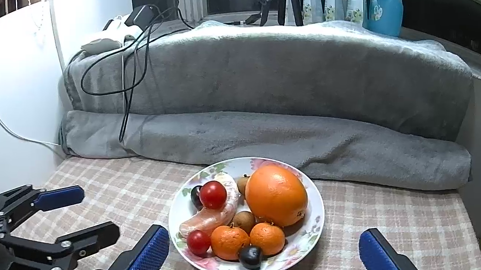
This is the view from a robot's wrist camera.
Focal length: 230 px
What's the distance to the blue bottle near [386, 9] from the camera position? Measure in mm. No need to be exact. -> 425
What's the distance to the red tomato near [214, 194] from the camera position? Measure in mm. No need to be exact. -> 249
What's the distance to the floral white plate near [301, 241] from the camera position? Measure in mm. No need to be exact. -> 229
